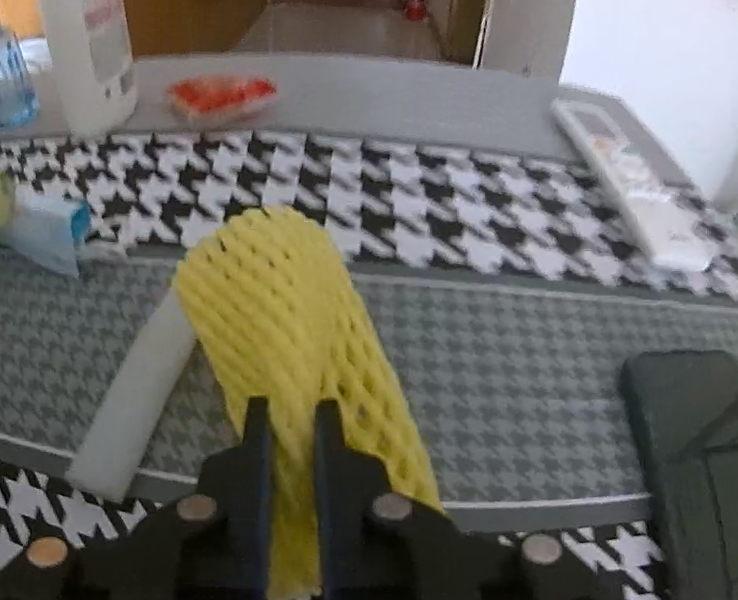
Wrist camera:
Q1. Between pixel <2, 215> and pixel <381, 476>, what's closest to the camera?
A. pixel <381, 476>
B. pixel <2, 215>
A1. A.

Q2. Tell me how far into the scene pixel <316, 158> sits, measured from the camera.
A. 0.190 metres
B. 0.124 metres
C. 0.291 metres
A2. C.

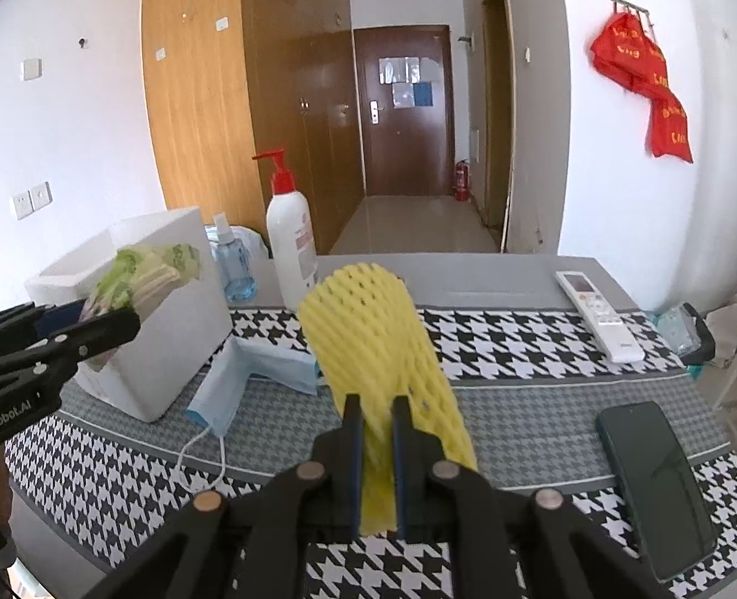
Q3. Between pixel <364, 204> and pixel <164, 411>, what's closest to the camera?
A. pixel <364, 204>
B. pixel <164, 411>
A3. B.

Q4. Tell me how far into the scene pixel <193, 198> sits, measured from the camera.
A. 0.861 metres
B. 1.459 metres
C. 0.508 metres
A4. B.

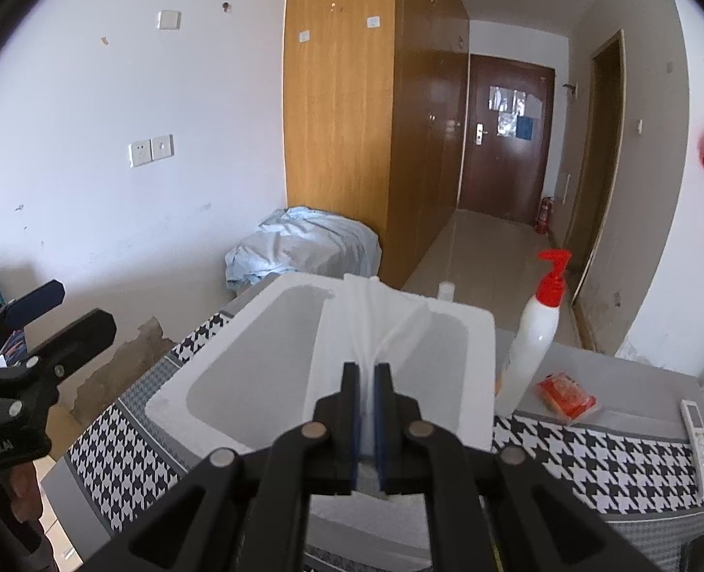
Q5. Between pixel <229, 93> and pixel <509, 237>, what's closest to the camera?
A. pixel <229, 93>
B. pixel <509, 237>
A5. A.

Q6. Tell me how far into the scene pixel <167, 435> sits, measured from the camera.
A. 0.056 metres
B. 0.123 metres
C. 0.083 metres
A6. B.

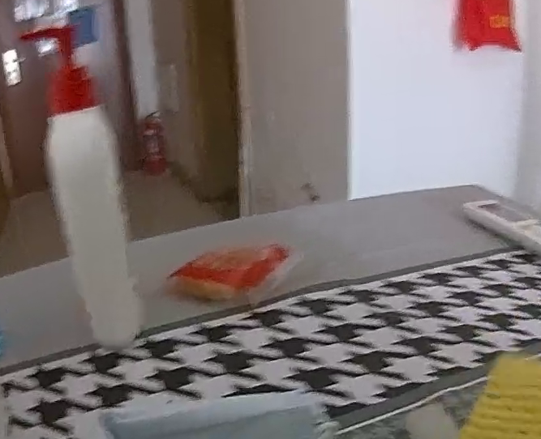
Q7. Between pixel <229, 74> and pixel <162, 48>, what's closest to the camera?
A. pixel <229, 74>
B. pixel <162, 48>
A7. A.

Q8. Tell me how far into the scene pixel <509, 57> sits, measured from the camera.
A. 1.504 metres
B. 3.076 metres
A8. A.

